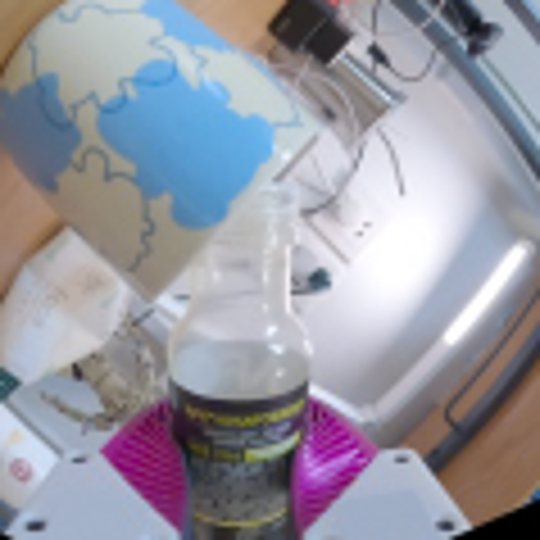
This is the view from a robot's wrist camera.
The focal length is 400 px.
From this vantage point, how far off is the spot at (465, 24)?
31 centimetres
From this vantage point, how far off is the spot at (152, 142)?
9 centimetres
In this picture, how far from the camera is the spot at (88, 328)?
28 centimetres
Give me the range from the camera to the spot at (465, 315).
46 centimetres
Looking at this photo, what's the depth of the spot at (79, 29)?
8 centimetres
Depth estimate for the spot at (2, 519), please.
32 centimetres
The spot at (524, 469) — depth?
34 centimetres
